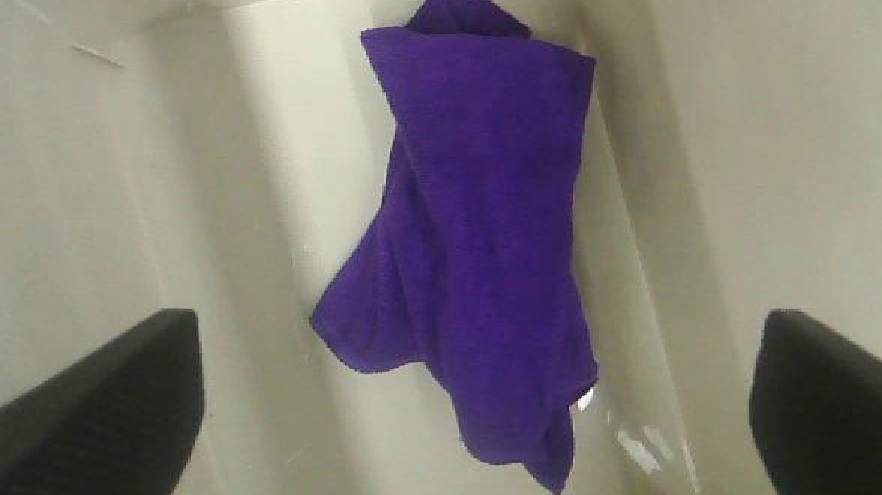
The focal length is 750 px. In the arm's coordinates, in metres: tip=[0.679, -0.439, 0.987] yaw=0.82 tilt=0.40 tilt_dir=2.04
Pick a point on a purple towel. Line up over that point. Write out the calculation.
Purple towel: pixel (480, 227)
Where the gripper would land: (405, 252)
Error right in the image ≈ 0.028 m
Error up in the image ≈ 0.011 m
Image right, in the arm's axes = (cos(yaw), sin(yaw)) = (cos(0.82), sin(0.82)) = (0.682, 0.731)
Image up, in the arm's axes = (-sin(yaw), cos(yaw)) = (-0.731, 0.682)
Move = error right × image right + error up × image up = 0.028 × (0.682, 0.731) + 0.011 × (-0.731, 0.682) = (0.011, 0.028) m
Target = tip + move = (0.679, -0.439) + (0.011, 0.028) = (0.690, -0.411) m
Distance to move = √(0.011² + 0.028²) = 0.030 m
Lined up before the move (within 0.02 m)? 0.030 ≥ 0.02, so no
